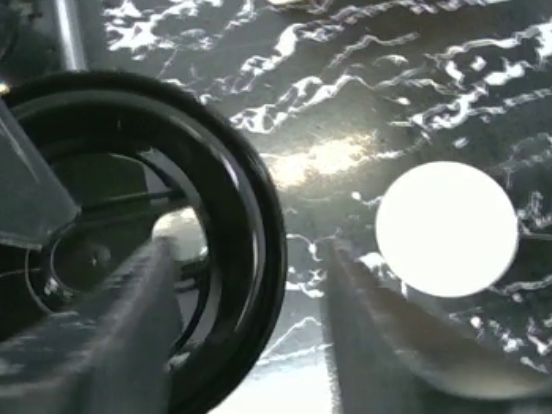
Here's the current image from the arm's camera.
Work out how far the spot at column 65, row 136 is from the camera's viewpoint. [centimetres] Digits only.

14.5

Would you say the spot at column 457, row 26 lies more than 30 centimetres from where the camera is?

yes

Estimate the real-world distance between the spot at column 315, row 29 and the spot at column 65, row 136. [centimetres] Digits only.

44.9

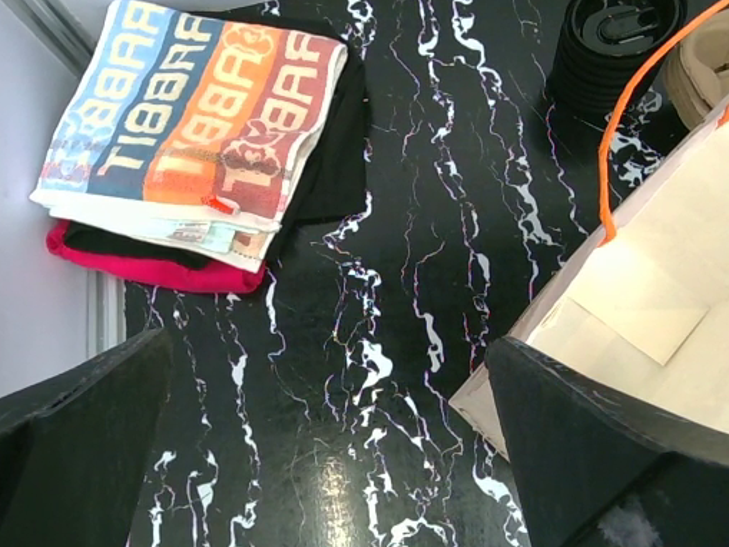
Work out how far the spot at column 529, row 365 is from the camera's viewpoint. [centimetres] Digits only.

12.1

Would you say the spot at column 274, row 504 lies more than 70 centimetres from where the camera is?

no

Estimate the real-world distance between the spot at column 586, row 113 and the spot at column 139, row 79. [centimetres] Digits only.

43.8

